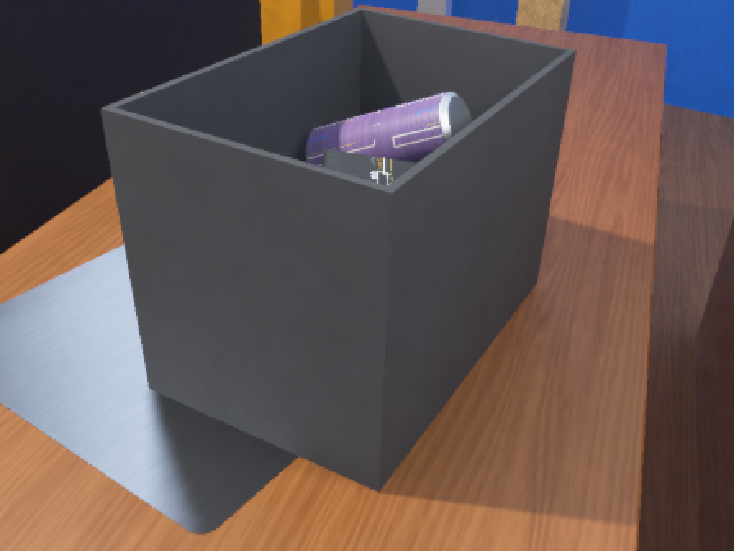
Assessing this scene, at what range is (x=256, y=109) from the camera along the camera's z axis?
0.608 metres

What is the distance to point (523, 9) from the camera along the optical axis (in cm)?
243.6

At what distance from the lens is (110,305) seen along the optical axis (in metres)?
0.694

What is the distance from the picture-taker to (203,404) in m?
0.576

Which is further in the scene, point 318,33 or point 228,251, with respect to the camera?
point 318,33

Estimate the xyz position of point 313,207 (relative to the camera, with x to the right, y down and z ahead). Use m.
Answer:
(-0.029, -0.037, 0.433)

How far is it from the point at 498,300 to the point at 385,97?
222 mm

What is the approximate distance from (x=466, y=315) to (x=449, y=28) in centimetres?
25.2

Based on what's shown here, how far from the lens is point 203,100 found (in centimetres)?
55.4

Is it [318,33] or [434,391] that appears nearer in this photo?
[434,391]

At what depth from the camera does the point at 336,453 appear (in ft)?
1.717

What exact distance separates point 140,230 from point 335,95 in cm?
25.1

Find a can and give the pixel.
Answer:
[394, 130]

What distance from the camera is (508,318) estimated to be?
68.5 cm

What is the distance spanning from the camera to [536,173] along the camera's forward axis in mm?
624

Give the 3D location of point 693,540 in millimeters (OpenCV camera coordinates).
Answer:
(538, 436, 1263)

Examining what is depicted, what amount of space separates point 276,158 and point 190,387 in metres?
0.217

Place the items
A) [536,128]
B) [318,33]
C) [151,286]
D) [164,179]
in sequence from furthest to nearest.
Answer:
[318,33] → [536,128] → [151,286] → [164,179]
